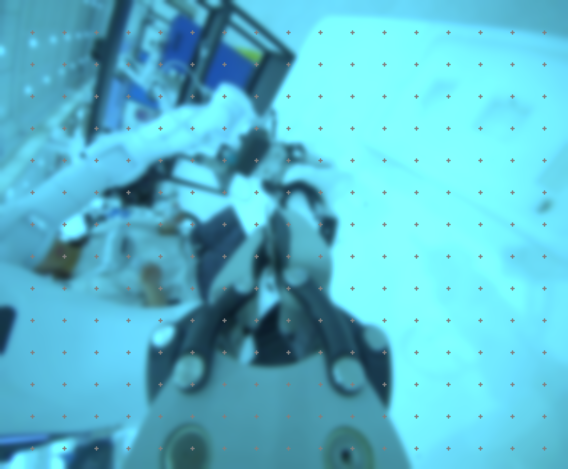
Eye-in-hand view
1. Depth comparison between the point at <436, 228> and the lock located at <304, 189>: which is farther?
The lock located at <304, 189>
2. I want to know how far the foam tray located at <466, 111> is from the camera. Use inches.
10.2 inches
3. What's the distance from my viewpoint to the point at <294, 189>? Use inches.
19.4 inches
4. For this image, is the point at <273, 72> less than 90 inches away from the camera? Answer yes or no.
Yes
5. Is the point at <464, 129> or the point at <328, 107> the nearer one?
The point at <464, 129>
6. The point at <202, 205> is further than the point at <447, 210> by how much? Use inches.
85.6 inches
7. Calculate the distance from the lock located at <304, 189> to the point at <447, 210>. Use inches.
10.4 inches
